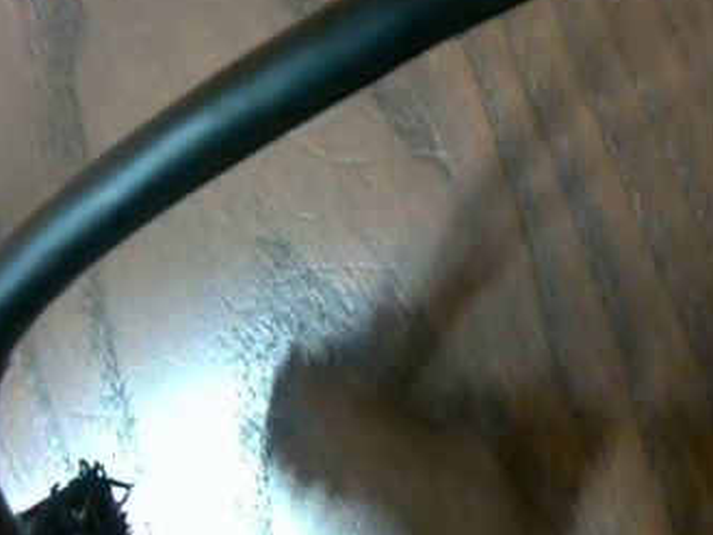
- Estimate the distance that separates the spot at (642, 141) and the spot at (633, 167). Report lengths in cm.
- 0.4 centimetres
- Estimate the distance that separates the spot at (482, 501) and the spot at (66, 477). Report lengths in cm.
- 7.8 centimetres
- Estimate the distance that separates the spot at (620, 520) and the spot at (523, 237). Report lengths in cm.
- 4.7 centimetres
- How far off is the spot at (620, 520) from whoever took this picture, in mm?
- 104 millimetres
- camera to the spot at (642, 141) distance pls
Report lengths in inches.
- 3.9 inches
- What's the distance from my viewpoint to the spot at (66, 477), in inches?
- 5.5 inches
